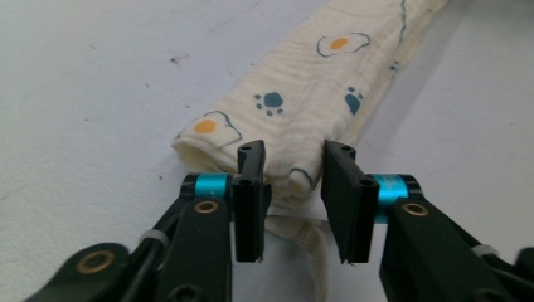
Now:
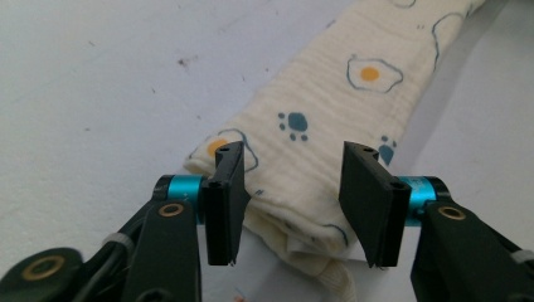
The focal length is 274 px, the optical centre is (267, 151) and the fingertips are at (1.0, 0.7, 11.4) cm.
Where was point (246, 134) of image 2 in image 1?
[227, 114]
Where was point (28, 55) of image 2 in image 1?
[36, 58]
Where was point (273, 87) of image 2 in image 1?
[251, 74]
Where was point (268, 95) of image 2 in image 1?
[246, 80]
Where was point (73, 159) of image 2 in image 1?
[73, 144]
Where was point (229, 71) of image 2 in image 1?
[217, 66]
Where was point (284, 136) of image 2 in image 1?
[261, 113]
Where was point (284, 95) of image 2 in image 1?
[259, 79]
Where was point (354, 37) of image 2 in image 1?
[324, 24]
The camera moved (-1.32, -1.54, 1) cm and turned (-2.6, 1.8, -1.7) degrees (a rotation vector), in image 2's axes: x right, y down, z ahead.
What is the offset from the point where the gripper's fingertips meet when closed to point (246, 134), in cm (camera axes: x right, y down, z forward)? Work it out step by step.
Same point in image 1: (227, 114)
Lens distortion: small
Corrected for the turn = (227, 114) rotated by (2.6, -1.8, 1.7) degrees = (219, 100)
Parallax in y = 100 − 134 = -34 px
Pixels from centre = 100 − 151 = -51 px
Depth = (focal length × move down − pixels from centre × move ahead) ÷ parallax = (274 × (-1.54) − (-51) × 1) ÷ (-34) = (-421.96 − (-51)) ÷ (-34) = -370.96 ÷ (-34) = 10.9 cm
Right of the camera = (x − centre x) × depth ÷ focal length = (246 − 267) × 10.9 ÷ 274 = -0.8 cm
Down from the camera = (y − centre y) × depth ÷ focal length = (134 − 151) × 10.9 ÷ 274 = -0.7 cm
Offset = (right, down, depth) − fingertips = (-0.8, -0.7, 10.9) − (1.0, 0.7, 11.4) = (-1.8, -1.4, -0.5) cm
Would closing now pinch that exact spot? maybe
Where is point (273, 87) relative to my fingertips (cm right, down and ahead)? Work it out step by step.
Same point in image 1: (251, 74)
Lens distortion: small
Corrected for the turn = (251, 74) rotated by (2.6, -1.8, 1.7) degrees = (245, 60)
Parallax in x = 245 − 273 = -28 px
Pixels from centre = 245 − 267 = -22 px
Depth = (focal length × move right − pixels from centre × move ahead) ÷ parallax = (274 × (-1.32) − (-22) × 1) ÷ (-28) = (-361.68 − (-22)) ÷ (-28) = -339.68 ÷ (-28) = 12.1 cm
Right of the camera = (x − centre x) × depth ÷ focal length = (273 − 267) × 12.1 ÷ 274 = 0.3 cm
Down from the camera = (y − centre y) × depth ÷ focal length = (87 − 151) × 12.1 ÷ 274 = -2.8 cm
Offset = (right, down, depth) − fingertips = (0.3, -2.8, 12.1) − (1.0, 0.7, 11.4) = (-0.7, -3.5, 0.7) cm
Would closing now pinch that exact spot? no
